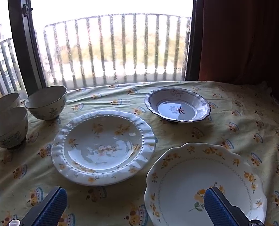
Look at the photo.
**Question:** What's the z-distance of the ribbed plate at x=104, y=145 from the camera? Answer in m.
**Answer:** Approx. 0.334m

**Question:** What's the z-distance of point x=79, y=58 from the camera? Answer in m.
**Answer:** Approx. 0.710m

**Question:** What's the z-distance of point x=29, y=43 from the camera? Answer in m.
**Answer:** Approx. 0.560m

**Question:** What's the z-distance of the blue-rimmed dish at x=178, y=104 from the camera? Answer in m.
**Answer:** Approx. 0.470m

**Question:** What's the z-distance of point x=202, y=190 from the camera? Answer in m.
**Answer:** Approx. 0.249m

